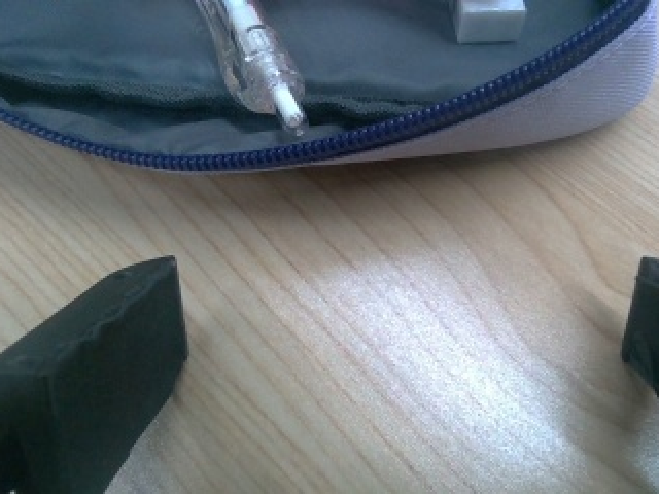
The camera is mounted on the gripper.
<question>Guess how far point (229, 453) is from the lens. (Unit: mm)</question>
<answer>Seen from the camera, point (229, 453) lies at a depth of 90 millimetres.</answer>
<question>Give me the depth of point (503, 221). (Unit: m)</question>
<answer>The range from the camera to point (503, 221) is 0.108 metres.</answer>
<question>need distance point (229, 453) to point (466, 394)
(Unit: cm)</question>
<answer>Taking depth into account, point (229, 453) and point (466, 394) are 4.9 centimetres apart.</answer>
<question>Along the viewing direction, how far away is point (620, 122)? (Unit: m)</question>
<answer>The distance between the lens and point (620, 122) is 0.118 metres.</answer>
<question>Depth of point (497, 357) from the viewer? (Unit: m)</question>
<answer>The estimated depth of point (497, 357) from the camera is 0.094 metres.</answer>
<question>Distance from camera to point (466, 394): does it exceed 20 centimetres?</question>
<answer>no</answer>
